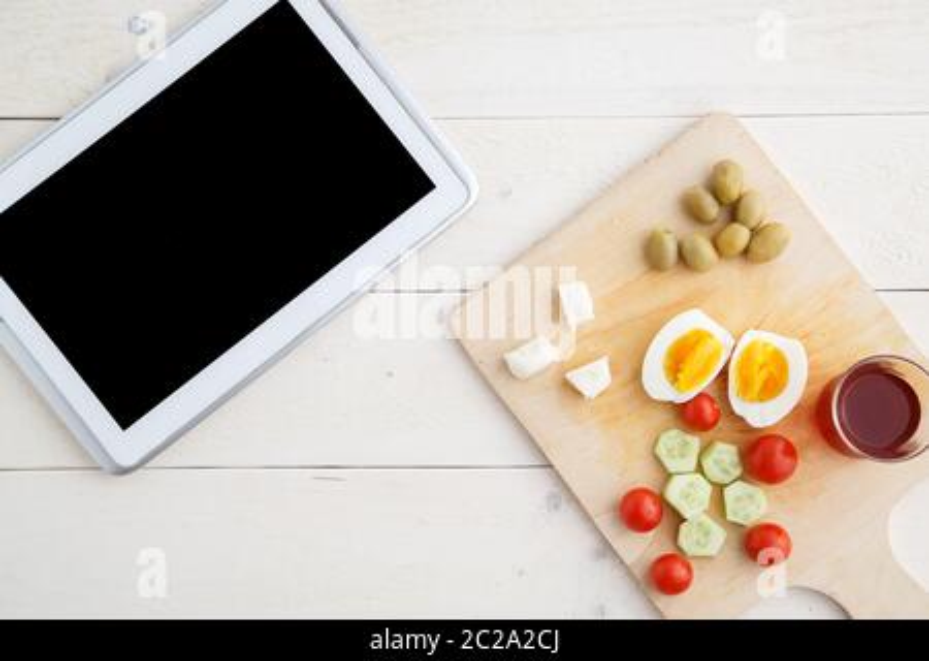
The physical width of the red cherry tomato @ (x=771, y=459) comes out to 1.1 inches.
The hard boiled egg half @ (x=766, y=376) measures 1.7 inches across.
Side to side, the width of the egg white @ (x=785, y=397) is about 1.7 inches.
